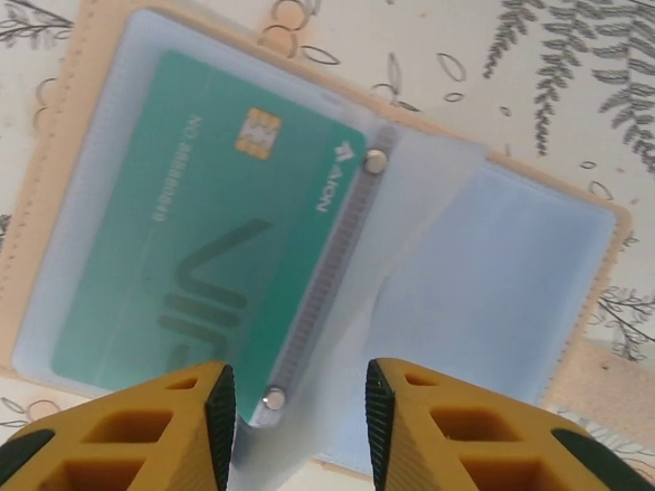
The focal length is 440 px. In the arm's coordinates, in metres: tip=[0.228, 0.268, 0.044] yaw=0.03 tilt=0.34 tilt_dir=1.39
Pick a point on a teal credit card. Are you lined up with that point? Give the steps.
Teal credit card: pixel (236, 177)
Where the gripper would land: (292, 327)
Error right in the picture ≈ -0.015 m
Error up in the picture ≈ 0.043 m
Picture right, in the arm's axes = (cos(yaw), sin(yaw)) = (cos(0.03), sin(0.03)) = (1.000, 0.030)
Picture up, in the arm's axes = (-sin(yaw), cos(yaw)) = (-0.030, 1.000)
Move = error right · picture right + error up · picture up = -0.015 · (1.000, 0.030) + 0.043 · (-0.030, 1.000) = (-0.016, 0.043) m
Goal = tip + move = (0.228, 0.268) + (-0.016, 0.043) = (0.212, 0.311) m
Distance to move = √((-0.016)² + 0.043²) = 0.046 m
Lined up (within 0.02 m)? 0.046 ≥ 0.02, so no
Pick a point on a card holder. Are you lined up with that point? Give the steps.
Card holder: pixel (559, 262)
Where the gripper would land: (292, 327)
Error right in the picture ≈ 0.083 m
Error up in the picture ≈ 0.017 m
Picture right, in the arm's axes = (cos(yaw), sin(yaw)) = (cos(0.03), sin(0.03)) = (1.000, 0.030)
Picture up, in the arm's axes = (-sin(yaw), cos(yaw)) = (-0.030, 1.000)
Move = error right · picture right + error up · picture up = 0.083 · (1.000, 0.030) + 0.017 · (-0.030, 1.000) = (0.082, 0.019) m
Goal = tip + move = (0.228, 0.268) + (0.082, 0.019) = (0.310, 0.287) m
Distance to move = √(0.082² + 0.019²) = 0.084 m
Lined up (within 0.02 m)? 0.084 ≥ 0.02, so no
